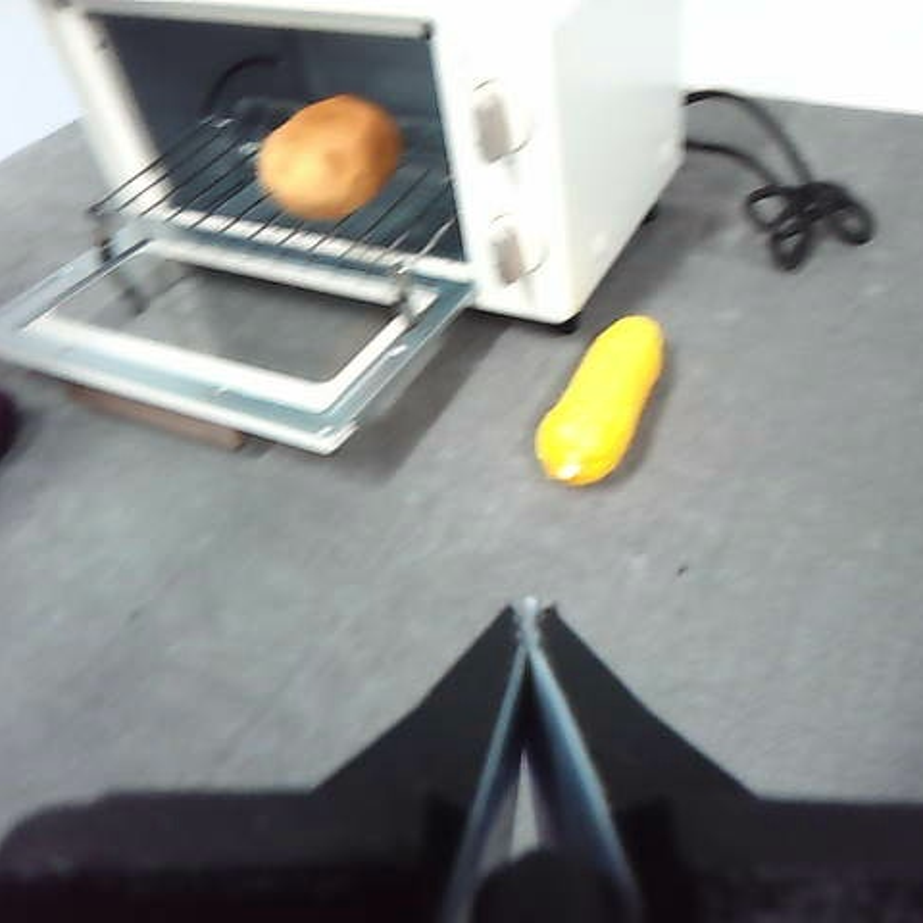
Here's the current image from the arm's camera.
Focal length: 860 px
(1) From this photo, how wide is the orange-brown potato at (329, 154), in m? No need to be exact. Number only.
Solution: 0.09
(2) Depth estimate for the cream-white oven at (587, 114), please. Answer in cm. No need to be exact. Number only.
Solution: 47
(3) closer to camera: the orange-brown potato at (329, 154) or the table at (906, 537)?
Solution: table
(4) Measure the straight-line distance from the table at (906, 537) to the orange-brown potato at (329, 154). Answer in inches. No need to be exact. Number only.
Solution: 15
